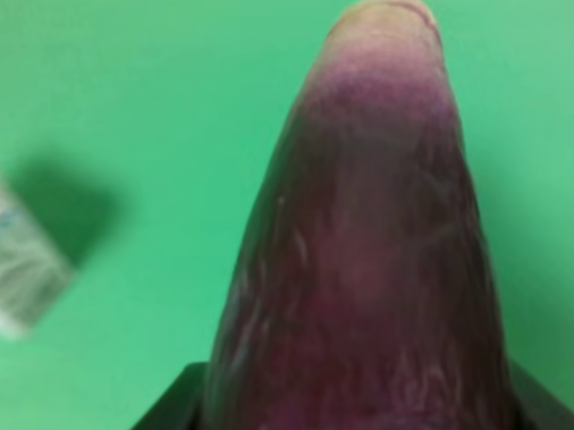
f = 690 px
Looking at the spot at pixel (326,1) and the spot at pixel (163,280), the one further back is the spot at pixel (326,1).
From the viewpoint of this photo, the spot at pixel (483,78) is 15 inches away.
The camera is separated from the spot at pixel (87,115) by 15 inches.
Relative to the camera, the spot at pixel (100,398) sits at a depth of 12 inches.
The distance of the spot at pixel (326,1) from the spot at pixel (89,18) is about 5 inches.
